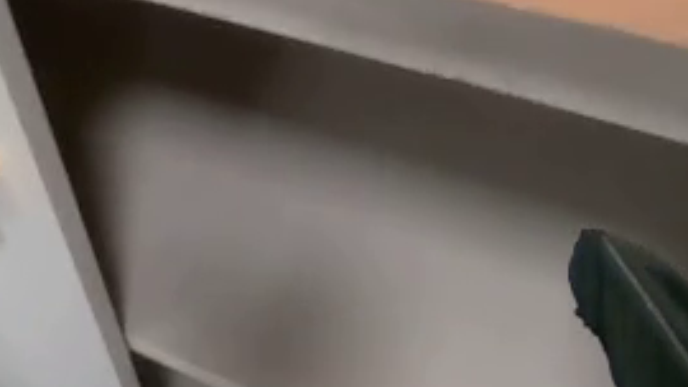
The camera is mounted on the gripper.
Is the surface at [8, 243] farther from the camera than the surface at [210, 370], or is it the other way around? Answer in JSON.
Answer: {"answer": "surface at [210, 370]"}
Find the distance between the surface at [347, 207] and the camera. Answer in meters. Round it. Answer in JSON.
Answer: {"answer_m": 0.61}
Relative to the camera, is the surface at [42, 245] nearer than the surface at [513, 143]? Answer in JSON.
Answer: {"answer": true}
